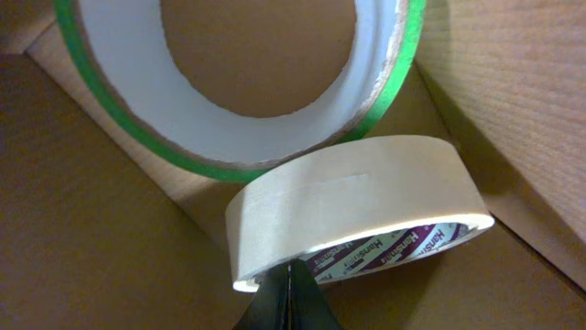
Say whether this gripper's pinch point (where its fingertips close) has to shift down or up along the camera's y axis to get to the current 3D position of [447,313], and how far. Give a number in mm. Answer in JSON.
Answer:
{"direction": "down", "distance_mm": 28}

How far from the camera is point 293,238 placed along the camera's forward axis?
78 millimetres

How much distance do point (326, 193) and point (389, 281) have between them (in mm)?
99

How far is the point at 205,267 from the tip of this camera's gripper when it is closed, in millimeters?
68

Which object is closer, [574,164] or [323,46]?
[574,164]

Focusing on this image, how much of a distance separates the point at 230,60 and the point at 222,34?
0.011m

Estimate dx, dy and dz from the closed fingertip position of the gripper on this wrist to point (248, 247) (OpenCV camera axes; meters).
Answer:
(-0.012, -0.010, -0.007)

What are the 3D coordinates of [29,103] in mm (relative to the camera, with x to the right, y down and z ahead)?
(-98, -23, 111)

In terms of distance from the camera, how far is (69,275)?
0.301ft

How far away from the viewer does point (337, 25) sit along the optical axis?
119 mm

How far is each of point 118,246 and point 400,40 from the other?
11.8cm

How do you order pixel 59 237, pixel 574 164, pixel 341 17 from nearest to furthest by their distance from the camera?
pixel 574 164, pixel 59 237, pixel 341 17

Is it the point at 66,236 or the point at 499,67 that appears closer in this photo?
the point at 499,67

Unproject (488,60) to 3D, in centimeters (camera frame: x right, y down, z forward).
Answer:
(5.2, -2.7, 7.7)

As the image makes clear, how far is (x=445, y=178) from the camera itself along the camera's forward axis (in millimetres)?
82

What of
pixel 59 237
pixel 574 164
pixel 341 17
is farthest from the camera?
pixel 341 17

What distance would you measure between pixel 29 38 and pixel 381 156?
5.76 inches

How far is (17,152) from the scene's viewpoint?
9.7 cm

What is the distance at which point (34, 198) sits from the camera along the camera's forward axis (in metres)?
0.094

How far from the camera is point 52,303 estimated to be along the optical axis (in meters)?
0.084

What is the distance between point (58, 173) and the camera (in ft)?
0.346

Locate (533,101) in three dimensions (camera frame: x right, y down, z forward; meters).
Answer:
(0.058, -0.015, 0.070)

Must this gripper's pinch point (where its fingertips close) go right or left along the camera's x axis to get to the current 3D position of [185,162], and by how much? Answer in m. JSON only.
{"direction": "left", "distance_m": 0.032}

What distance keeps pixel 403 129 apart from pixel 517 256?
0.072 m

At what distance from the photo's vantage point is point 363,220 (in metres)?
0.073

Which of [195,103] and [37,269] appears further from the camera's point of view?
[195,103]

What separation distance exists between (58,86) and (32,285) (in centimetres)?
8.5
